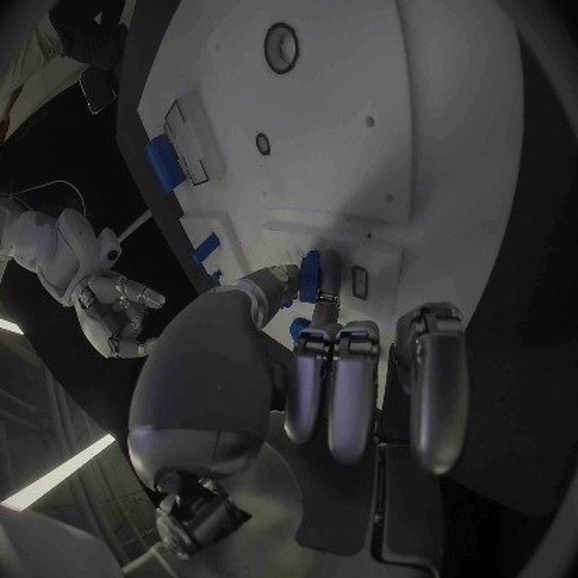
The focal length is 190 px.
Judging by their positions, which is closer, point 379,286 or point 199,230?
point 379,286

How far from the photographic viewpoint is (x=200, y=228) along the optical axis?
24.6 cm

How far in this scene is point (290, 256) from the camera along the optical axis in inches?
6.42

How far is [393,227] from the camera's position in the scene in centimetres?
9.9

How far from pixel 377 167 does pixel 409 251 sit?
0.147 feet

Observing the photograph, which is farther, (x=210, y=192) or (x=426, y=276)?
(x=210, y=192)

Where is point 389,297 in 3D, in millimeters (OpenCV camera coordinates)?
(67, 4, 116)

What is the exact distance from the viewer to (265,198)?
14.1 centimetres

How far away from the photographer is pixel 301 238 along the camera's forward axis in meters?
0.141

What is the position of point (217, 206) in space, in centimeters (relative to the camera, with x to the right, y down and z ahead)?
(-8.4, -8.0, 20.9)

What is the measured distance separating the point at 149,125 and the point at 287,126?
0.255 m

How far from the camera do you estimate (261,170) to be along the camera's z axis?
12.7 cm

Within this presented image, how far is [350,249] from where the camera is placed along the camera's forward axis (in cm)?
11.8

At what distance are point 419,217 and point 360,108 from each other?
0.053m

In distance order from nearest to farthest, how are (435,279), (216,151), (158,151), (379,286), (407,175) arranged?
(407,175), (435,279), (379,286), (216,151), (158,151)

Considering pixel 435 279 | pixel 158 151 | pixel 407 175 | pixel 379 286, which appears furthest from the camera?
pixel 158 151

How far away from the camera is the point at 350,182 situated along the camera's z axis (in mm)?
93

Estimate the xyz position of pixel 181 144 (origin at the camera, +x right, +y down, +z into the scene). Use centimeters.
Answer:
(-10.6, -11.8, 15.2)

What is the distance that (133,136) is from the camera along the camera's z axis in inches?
11.01

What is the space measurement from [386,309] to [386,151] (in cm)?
8.3

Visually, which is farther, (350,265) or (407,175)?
(350,265)

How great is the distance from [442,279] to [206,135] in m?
0.199

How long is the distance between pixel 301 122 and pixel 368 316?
0.115 m
